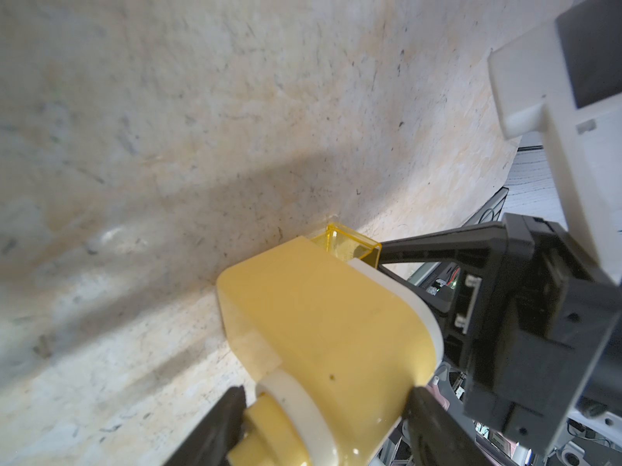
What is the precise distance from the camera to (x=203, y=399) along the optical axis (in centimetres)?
13.6

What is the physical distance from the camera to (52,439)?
0.089 m

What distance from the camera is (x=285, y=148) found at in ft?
0.369

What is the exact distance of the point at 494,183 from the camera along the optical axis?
0.439m

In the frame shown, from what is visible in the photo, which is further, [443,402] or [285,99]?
[443,402]

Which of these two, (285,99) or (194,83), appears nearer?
(194,83)

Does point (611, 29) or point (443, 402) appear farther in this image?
point (443, 402)

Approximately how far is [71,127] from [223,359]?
112 mm

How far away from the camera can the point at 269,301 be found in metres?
0.095

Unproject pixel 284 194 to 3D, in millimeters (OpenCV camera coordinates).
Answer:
(-12, -16, 122)

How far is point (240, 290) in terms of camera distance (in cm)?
10.0

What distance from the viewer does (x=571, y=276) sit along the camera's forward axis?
0.090 m

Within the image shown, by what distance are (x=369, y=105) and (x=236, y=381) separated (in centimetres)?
16.3

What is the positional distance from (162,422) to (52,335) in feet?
0.231

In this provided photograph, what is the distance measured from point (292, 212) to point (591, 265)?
11.7cm

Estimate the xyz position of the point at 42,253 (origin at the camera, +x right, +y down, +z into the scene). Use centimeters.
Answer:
(-7.1, 0.5, 7.0)

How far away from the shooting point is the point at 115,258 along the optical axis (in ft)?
0.271
